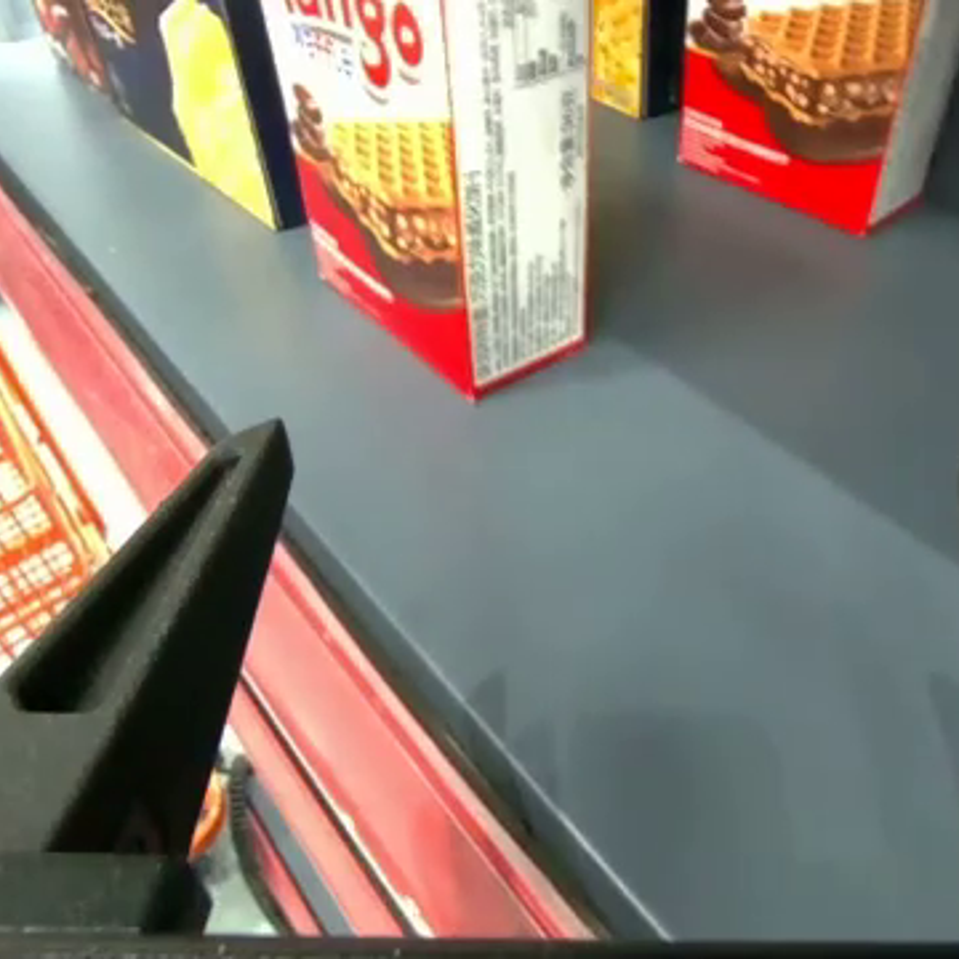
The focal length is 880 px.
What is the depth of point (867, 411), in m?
0.270
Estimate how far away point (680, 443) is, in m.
0.259
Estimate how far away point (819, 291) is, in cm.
31.5
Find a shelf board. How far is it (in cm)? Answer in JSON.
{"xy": [645, 560], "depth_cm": 22.9}
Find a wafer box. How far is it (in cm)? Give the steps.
Pixel: (819, 78)
Endpoints: (683, 117), (941, 117)
Span in pixels = 941 − 683 = 258 px
Actual span ≈ 10.1 cm
Depth = focal length × actual span / span in pixels = 880 × 10.1 / 258 = 34.4 cm
